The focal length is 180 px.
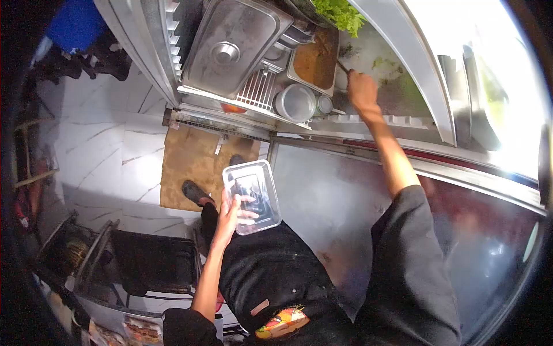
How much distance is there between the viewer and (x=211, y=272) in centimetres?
32.9

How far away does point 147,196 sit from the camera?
94.2 centimetres

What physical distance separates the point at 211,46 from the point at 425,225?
54.0 centimetres

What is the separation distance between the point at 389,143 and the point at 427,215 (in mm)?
158

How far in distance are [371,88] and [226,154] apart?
0.996 m

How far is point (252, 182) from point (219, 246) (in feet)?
0.607

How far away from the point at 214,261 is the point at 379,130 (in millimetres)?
452

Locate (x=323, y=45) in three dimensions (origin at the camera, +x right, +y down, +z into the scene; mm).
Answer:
(143, -423, 494)

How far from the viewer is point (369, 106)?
1.097 feet

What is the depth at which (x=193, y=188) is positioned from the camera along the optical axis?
1.043 meters

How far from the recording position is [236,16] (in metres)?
0.236

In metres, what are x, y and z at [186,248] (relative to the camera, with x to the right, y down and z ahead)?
(-0.644, 0.538, 0.977)

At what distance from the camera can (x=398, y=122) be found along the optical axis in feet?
1.153

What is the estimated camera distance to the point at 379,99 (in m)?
0.403

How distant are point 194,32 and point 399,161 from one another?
1.619 feet

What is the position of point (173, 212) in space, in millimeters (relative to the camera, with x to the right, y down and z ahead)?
(-742, 303, 1027)

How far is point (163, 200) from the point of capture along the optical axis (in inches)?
38.95

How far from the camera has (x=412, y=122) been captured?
31.8 cm
